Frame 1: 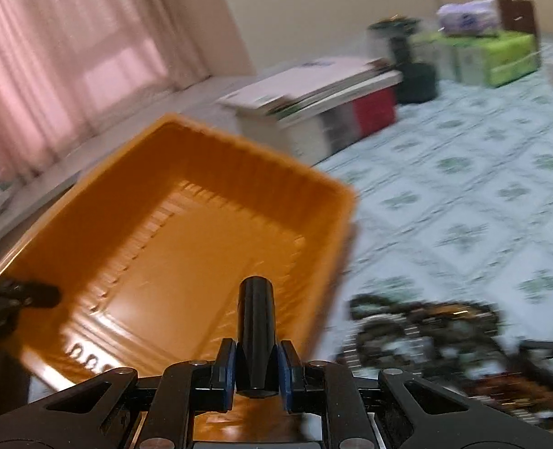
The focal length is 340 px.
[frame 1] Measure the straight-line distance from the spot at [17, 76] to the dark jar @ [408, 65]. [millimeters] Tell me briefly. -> It's about 1932 mm.
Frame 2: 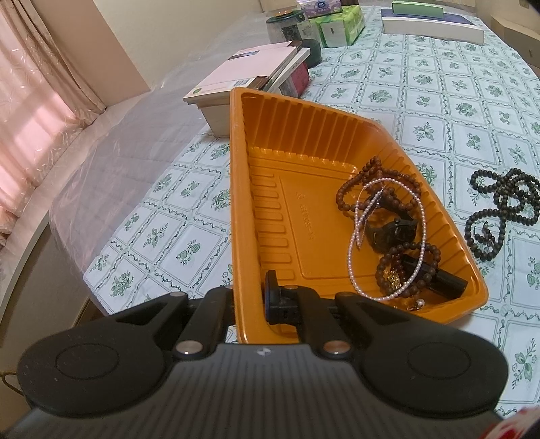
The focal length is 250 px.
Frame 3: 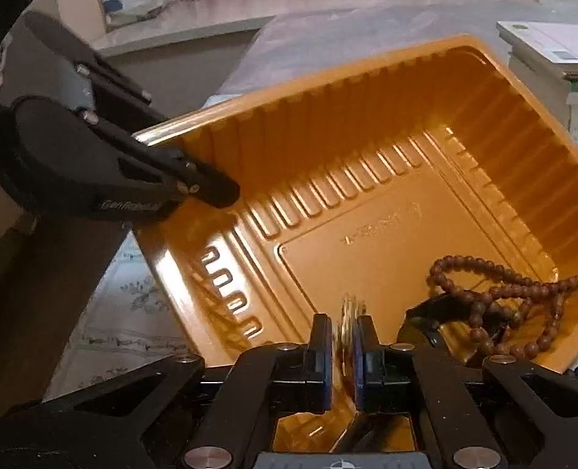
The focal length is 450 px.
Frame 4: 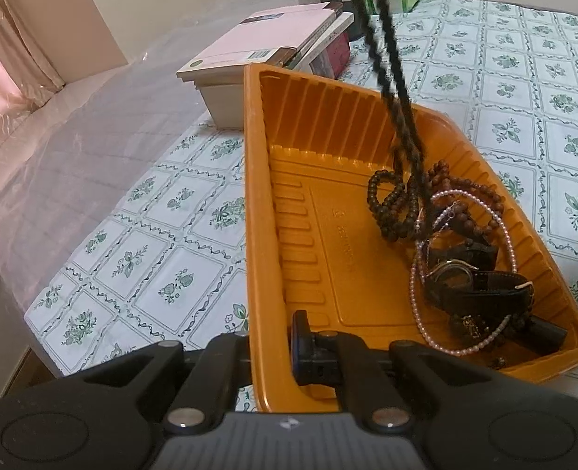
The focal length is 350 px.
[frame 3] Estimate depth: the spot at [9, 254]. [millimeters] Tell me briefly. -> Around 1322 mm.
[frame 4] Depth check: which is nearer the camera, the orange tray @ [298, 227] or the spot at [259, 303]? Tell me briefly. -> Looks like the spot at [259, 303].
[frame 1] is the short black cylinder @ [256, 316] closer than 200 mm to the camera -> Yes
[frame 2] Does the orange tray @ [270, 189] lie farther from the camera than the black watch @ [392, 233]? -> Yes
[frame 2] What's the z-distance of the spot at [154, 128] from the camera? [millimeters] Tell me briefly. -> 670 mm, roughly.
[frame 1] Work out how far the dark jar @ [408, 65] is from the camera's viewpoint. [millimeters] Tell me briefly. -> The depth is 549 mm.
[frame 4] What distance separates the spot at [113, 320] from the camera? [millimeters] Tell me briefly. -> Looks like 317 mm.
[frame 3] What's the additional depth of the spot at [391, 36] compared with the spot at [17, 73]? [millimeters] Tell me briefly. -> Just about 669 mm.
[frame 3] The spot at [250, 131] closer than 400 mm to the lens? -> Yes
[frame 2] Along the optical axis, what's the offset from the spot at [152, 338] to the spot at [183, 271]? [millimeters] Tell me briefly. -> Just about 255 mm.
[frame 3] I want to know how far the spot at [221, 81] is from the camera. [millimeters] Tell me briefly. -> Approximately 1312 mm.
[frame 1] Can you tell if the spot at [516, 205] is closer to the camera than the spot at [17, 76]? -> Yes
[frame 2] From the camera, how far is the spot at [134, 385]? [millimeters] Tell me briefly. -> Somewhere near 42 mm.
